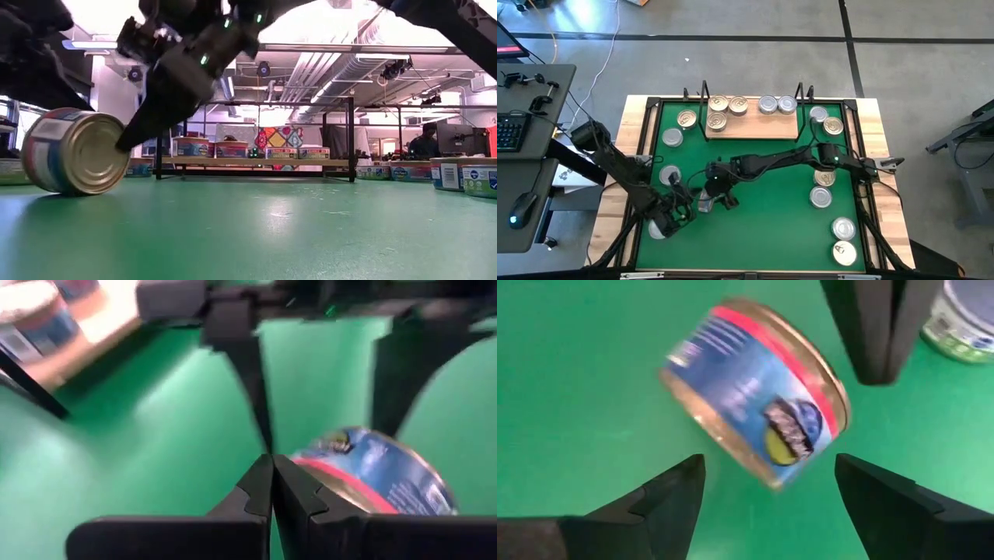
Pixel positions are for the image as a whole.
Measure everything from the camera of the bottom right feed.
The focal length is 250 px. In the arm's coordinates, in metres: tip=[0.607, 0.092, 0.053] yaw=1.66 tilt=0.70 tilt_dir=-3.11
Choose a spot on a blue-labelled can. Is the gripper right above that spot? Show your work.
Blue-labelled can: pixel (753, 396)
Where the gripper would land: (773, 464)
Gap right in the picture ≈ -0.011 m
Gap up in the picture ≈ 0.013 m
Picture right, in the arm's axes = (cos(yaw), sin(yaw)) = (cos(1.66), sin(1.66)) = (-0.089, 0.996)
Picture up, in the arm's axes = (-sin(yaw), cos(yaw)) = (-0.996, -0.089)
Move = gap right × picture right + gap up × picture up = -0.011 × (-0.089, 0.996) + 0.013 × (-0.996, -0.089) = (-0.012, -0.012) m
Target = tip + move = (0.607, 0.092) + (-0.012, -0.012) = (0.595, 0.080) m
Length of the move = √((-0.012)² + (-0.012)²) = 0.017 m
Lined up (within 0.02 m)? 0.017 < 0.02, so yes
